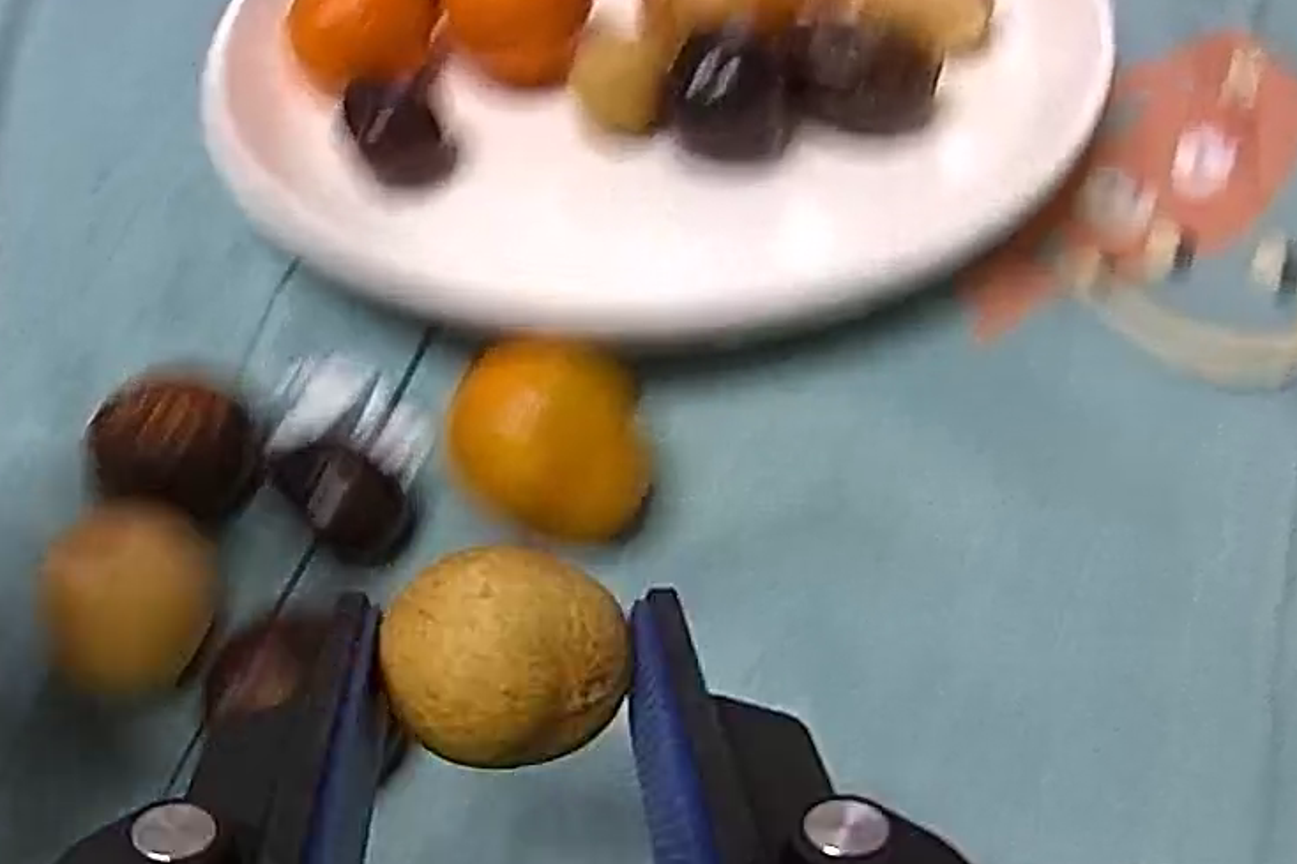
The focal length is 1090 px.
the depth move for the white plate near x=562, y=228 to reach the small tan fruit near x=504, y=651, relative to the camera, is closer
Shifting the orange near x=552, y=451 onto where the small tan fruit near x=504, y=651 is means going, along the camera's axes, 0.01 m left, 0.01 m down and 0.10 m back.
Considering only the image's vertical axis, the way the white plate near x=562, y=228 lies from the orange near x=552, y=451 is up.
